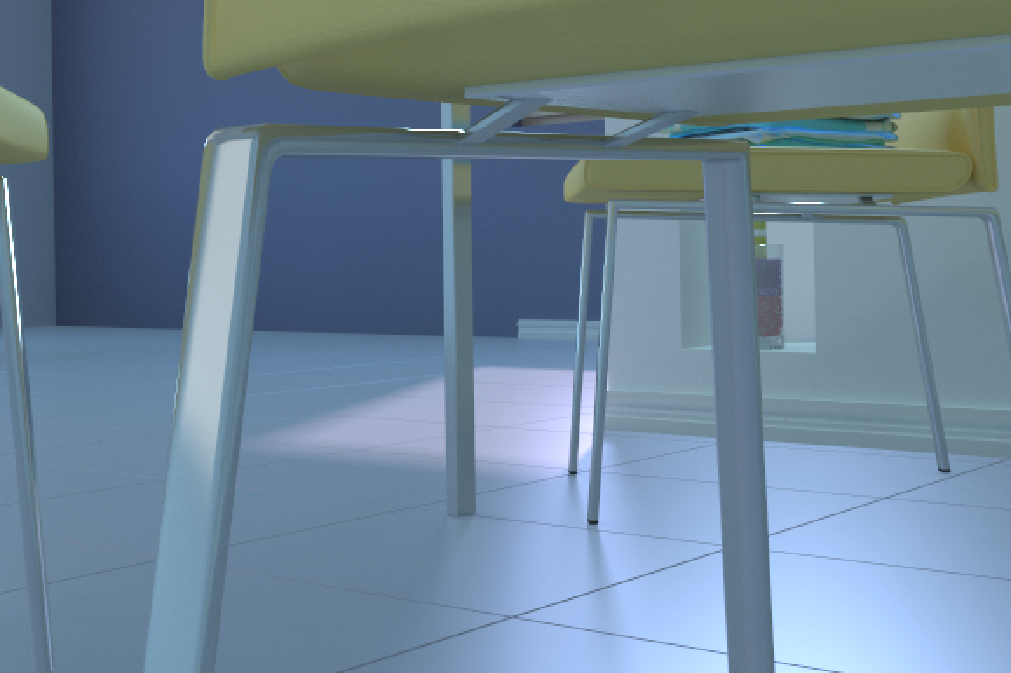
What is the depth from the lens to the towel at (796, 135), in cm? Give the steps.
Edge pixels: (670, 132), (896, 132)
Actual size across the line of sight ≈ 25.2 cm
Size in the image = 896 - 670 = 226 px
Focal length ≈ 1550 px
Distance from the camera = focal length × actual size / size in the image = 1550 × 25.2 / 226 = 172.8 cm
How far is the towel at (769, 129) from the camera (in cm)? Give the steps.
Edge pixels: (670, 130), (897, 127)
Actual size across the line of sight ≈ 25.3 cm
Size in the image = √((897 - 670)² + (130 - 127)²) = 227 px
Distance from the camera = focal length × actual size / size in the image = 1550 × 25.3 / 227 = 172.8 cm
